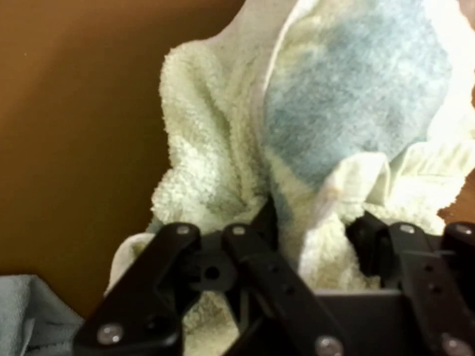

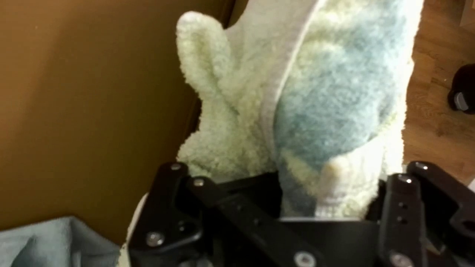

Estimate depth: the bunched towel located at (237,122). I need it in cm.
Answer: 13.7 cm
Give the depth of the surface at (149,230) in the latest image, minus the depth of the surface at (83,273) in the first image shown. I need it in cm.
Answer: -31.7 cm
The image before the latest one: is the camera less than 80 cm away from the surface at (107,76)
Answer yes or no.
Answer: Yes
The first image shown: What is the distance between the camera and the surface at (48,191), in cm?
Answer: 39.5 cm
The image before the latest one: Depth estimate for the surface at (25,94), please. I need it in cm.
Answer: 38.7 cm
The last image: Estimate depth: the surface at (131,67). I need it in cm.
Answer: 35.5 cm
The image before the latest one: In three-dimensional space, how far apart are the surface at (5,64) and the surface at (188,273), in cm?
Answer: 38.5 cm
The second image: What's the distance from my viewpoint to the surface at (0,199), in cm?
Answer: 32.6 cm
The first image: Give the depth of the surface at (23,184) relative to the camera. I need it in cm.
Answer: 39.2 cm
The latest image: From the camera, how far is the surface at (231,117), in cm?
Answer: 13.9 cm
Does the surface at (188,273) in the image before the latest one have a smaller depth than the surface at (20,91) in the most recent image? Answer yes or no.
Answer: Yes
